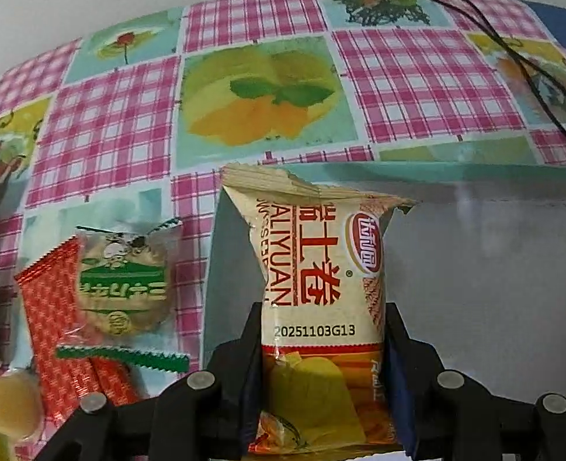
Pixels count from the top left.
(1) How far would I have to move to get from pixel (351, 223) to pixel (330, 394) in a straight line (centimetres)? Leave out the unit.
Solution: 4.6
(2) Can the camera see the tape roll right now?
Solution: No
(3) How far is the yellow packet from where the picture was taken (centimetres)? Leave out the unit.
Solution: 9.2
